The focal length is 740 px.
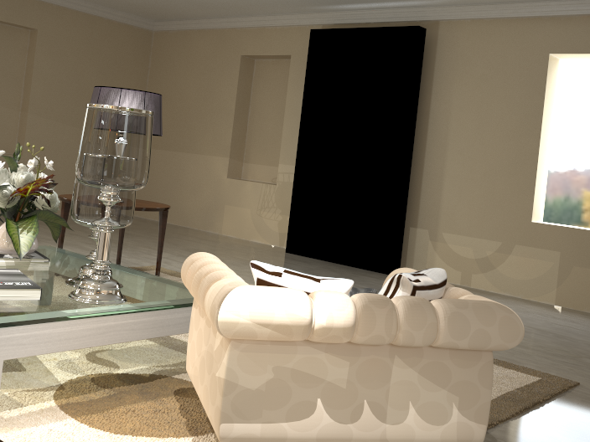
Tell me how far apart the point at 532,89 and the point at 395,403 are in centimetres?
448

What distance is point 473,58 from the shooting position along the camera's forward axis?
244 inches

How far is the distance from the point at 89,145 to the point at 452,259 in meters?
4.36

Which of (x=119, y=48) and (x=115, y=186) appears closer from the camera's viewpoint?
(x=115, y=186)

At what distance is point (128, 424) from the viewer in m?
2.35

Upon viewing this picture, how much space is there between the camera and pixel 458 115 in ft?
20.7

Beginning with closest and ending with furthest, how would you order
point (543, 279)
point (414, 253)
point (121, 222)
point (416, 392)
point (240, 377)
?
point (240, 377) < point (416, 392) < point (121, 222) < point (543, 279) < point (414, 253)

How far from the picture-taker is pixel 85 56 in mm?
8052

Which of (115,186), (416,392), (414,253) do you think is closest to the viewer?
(416,392)

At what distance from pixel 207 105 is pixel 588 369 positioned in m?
5.35

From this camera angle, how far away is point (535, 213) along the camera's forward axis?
19.5 ft

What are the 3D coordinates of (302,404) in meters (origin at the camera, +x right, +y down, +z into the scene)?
(0.02, 0.46, 1.94)

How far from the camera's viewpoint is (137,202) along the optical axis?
465cm

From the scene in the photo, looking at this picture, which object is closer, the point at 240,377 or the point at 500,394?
the point at 240,377

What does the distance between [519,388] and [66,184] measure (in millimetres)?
6061

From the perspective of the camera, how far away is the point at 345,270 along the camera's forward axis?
6359 millimetres

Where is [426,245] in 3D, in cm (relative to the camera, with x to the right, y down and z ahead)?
(113, 21, 648)

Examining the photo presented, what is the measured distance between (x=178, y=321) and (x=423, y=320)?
1097mm

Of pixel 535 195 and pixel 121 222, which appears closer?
pixel 121 222

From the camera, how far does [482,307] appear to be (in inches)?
80.0

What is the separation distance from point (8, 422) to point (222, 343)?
2.56ft

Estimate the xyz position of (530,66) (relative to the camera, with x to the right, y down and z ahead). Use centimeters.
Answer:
(189, -124, 590)

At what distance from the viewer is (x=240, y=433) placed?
190 cm
